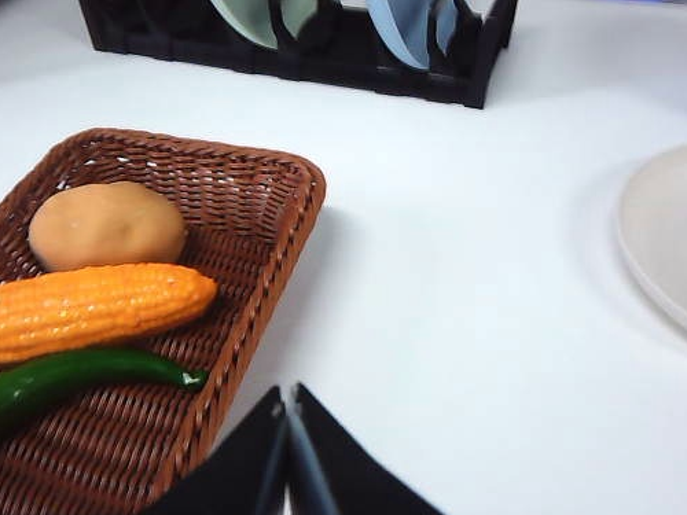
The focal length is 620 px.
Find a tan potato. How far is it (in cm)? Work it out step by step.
Position in the image: (106, 224)
Edge pixels: (28, 231), (183, 219)
Size in the image = sqrt((183 - 28)^2 + (231 - 219)^2) = 155 px
Actual size: about 9.0 cm
Distance from the camera = focal length * actual size / size in the image = 620 * 9.0 / 155 = 36.0 cm
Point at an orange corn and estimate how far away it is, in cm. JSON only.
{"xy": [89, 309], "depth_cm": 34.1}
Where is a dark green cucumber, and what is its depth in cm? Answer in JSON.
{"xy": [18, 400], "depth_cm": 32.2}
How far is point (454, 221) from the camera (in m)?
0.447
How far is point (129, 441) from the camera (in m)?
0.330
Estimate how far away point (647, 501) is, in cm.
30.5
